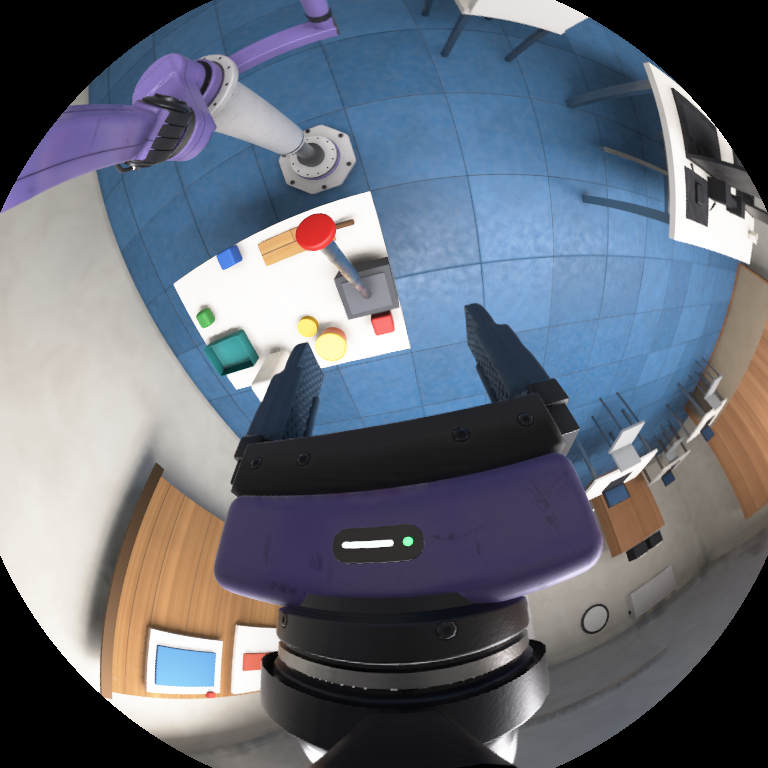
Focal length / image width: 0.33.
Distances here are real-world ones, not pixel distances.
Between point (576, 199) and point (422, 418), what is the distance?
1774 millimetres

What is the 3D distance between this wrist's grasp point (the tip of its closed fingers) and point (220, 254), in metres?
0.69

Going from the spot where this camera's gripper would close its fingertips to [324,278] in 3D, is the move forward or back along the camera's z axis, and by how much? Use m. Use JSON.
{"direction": "forward", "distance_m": 0.516}

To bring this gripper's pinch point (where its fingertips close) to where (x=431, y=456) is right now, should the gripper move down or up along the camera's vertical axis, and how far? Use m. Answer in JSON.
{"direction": "down", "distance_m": 0.043}

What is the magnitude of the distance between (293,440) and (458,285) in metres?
1.45

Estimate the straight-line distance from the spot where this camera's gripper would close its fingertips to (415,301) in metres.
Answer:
1.33

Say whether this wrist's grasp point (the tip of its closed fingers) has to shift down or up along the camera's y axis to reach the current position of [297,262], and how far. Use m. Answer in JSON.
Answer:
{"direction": "up", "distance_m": 0.317}

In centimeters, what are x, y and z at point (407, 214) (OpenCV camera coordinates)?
(11.8, -85.1, 107.3)

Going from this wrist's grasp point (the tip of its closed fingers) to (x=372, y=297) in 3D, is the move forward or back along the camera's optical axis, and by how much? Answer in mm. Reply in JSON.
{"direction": "forward", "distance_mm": 450}

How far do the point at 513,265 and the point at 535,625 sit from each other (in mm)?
5214

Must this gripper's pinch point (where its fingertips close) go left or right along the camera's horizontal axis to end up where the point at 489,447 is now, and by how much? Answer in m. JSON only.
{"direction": "right", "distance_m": 0.022}

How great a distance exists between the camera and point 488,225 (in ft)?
3.57

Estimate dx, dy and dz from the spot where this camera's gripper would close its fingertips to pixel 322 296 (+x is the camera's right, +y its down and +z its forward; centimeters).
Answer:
(-18.4, -23.2, 55.1)

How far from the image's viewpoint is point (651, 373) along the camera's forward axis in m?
1.73

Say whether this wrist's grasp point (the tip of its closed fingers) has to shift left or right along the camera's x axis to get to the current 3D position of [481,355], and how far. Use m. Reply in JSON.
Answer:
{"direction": "right", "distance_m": 0.047}

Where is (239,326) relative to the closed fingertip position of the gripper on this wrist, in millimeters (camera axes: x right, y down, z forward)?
(-493, -169, 598)

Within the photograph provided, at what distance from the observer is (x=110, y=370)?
940 millimetres

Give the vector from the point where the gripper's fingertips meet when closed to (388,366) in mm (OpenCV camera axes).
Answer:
(27, -91, 1530)

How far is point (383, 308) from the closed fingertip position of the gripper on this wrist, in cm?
50.6

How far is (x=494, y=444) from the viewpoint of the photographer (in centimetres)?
5.6
